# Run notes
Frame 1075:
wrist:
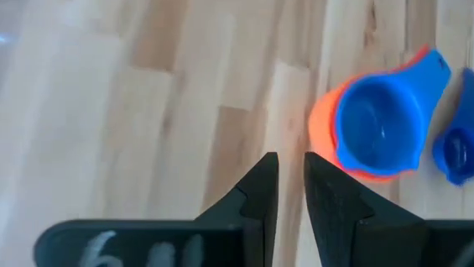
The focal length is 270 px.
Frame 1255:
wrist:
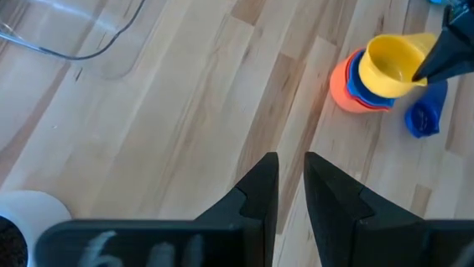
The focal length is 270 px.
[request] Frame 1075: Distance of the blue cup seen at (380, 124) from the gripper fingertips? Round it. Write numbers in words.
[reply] fifteen centimetres
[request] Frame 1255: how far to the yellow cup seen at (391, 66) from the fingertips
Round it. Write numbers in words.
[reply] twenty-seven centimetres
